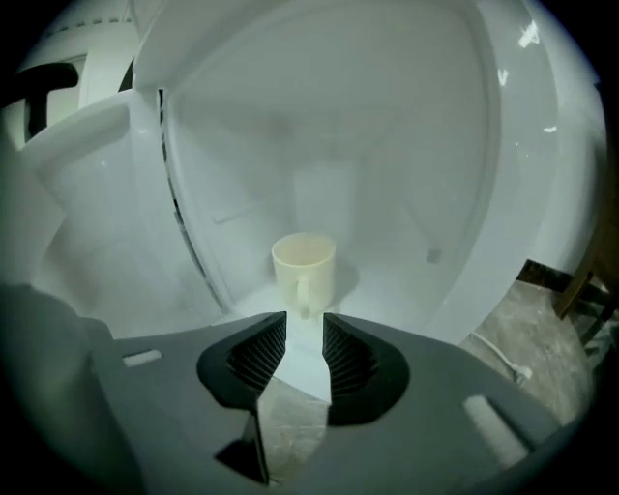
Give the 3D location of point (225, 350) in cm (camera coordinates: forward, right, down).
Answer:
(4.8, -3.3, 4.6)

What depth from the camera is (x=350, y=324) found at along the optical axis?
3.21 inches

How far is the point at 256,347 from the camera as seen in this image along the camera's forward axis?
0.065m

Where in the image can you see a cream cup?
(304, 265)

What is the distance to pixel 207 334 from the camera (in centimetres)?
5.8

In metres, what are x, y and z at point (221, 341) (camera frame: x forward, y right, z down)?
(0.054, -0.038, 0.046)

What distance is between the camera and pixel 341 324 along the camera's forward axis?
0.270ft

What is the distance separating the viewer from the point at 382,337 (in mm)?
63

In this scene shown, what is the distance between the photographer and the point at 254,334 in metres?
0.066

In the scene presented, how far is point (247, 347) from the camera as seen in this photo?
0.058 metres

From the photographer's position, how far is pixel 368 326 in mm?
77
